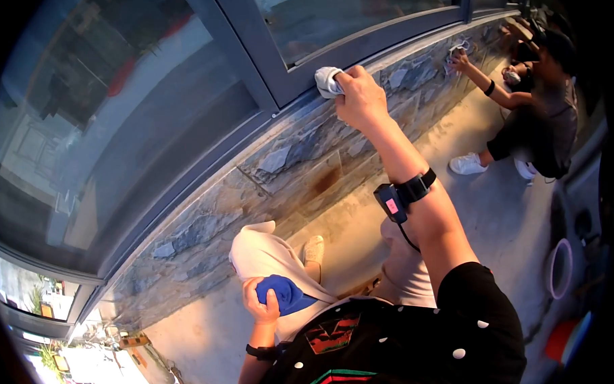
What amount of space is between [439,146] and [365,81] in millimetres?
847

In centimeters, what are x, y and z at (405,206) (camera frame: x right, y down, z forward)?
(16.4, 2.5, 31.7)

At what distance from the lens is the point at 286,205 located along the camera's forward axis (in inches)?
26.30

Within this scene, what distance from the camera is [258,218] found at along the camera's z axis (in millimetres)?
628

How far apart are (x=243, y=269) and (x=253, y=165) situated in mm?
250

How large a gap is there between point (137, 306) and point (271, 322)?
74.1cm

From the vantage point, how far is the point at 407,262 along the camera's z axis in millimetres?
393

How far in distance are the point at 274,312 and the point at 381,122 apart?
43.9 cm

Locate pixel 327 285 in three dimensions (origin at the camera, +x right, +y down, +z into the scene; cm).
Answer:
(9.6, 41.2, 85.6)

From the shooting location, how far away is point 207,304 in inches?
35.88

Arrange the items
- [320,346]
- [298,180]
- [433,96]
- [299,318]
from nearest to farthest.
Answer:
1. [320,346]
2. [299,318]
3. [298,180]
4. [433,96]

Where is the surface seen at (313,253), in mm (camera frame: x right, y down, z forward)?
(28, 252, 831)

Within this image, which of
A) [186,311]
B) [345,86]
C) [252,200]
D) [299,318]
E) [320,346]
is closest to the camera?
[320,346]

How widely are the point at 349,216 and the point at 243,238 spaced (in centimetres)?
53.0

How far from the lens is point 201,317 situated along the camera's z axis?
35.06 inches

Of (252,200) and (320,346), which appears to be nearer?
(320,346)

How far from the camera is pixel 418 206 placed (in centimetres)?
30.5

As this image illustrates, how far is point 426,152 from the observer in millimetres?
914

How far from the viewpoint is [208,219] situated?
1.568ft

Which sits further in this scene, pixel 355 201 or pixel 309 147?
pixel 355 201

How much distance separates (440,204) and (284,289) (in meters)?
0.363

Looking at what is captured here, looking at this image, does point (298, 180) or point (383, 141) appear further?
point (298, 180)

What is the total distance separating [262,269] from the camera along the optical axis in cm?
45.8
